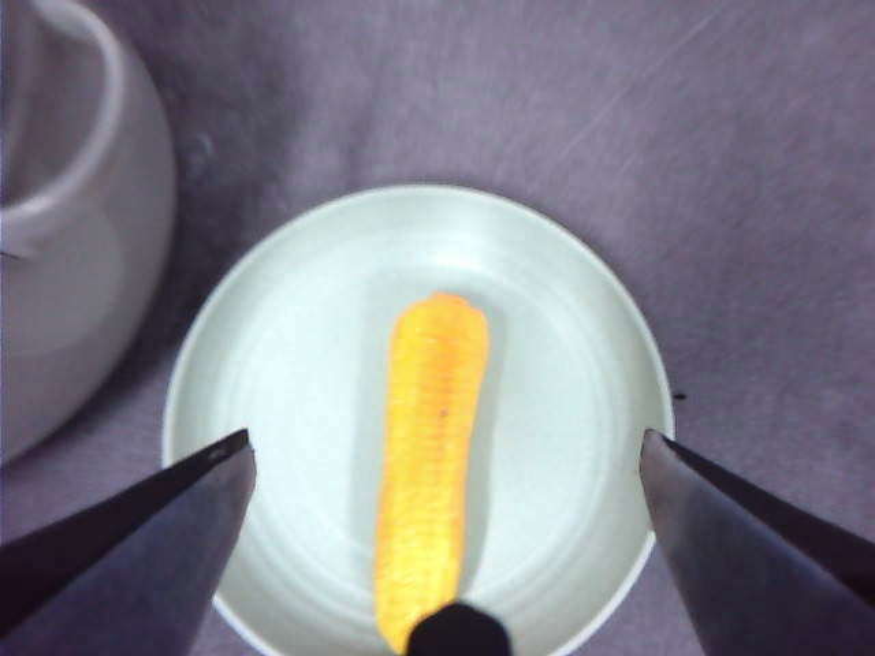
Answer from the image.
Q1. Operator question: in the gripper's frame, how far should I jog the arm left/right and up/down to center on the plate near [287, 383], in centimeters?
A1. 6.9 centimetres to the left and 4.8 centimetres down.

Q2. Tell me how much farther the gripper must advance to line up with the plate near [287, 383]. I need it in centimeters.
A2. 12.5 centimetres.

